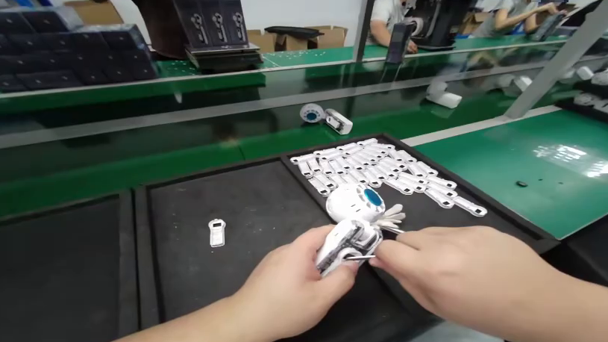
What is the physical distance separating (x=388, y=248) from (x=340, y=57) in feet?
4.515

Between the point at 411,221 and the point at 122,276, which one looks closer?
the point at 122,276

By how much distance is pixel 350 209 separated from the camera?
0.233 meters

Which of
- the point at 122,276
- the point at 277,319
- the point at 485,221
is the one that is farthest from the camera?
the point at 485,221

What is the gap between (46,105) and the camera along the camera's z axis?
993 mm

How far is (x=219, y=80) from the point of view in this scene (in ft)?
3.521

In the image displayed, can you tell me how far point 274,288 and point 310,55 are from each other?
1452 mm

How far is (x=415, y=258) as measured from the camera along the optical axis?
0.149 m

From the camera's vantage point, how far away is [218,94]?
1253 mm

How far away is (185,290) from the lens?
0.281m

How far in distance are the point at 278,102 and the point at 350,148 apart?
0.843 meters

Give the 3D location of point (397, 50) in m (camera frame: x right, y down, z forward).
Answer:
(0.455, -0.764, 1.184)

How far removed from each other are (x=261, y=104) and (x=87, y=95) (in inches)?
27.27

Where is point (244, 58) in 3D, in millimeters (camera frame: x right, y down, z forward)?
(-245, -617, 1048)

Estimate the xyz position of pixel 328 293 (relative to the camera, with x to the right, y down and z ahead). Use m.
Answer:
(0.020, 0.129, 0.172)

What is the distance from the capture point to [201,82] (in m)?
1.075

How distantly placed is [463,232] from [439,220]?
0.249 m

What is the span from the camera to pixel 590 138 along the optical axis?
623 mm

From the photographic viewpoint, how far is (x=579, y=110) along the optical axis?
2.466 feet

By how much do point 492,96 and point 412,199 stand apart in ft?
3.096

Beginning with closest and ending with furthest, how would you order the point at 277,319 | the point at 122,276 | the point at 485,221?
the point at 277,319, the point at 122,276, the point at 485,221
